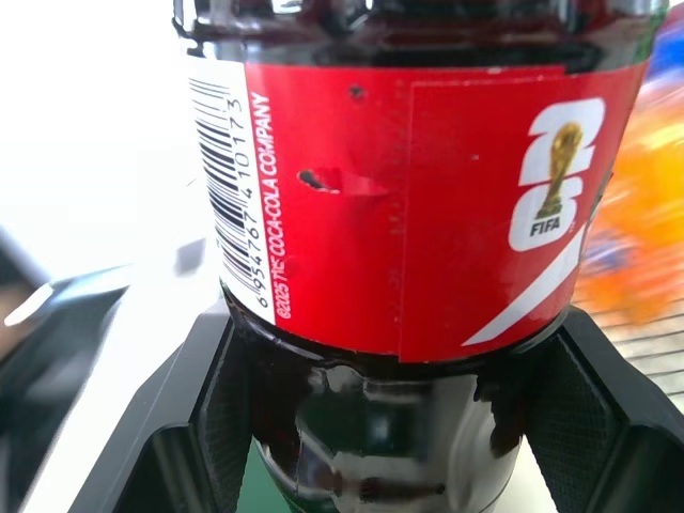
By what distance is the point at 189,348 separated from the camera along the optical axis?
67 mm

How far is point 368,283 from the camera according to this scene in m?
0.05

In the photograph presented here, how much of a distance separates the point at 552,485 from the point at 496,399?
2.2cm

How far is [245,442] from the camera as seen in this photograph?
0.247ft

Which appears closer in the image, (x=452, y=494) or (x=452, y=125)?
(x=452, y=125)

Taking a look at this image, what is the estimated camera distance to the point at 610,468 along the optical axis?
59mm

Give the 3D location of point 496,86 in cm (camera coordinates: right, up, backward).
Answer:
(1.7, 1.9, -4.6)

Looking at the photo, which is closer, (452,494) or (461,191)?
(461,191)

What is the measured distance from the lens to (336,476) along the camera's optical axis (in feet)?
0.23

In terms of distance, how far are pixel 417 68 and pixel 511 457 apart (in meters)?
0.07

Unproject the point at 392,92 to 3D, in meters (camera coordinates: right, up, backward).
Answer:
(0.006, 0.018, -0.046)

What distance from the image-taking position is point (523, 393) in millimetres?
71

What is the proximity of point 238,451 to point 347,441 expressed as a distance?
0.02m

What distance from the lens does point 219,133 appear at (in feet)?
0.18

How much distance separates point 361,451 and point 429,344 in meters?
0.02

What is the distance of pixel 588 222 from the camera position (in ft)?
0.20

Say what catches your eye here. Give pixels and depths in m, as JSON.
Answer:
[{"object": "bottle", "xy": [426, 215], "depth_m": 0.053}]

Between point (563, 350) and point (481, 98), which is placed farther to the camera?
point (563, 350)
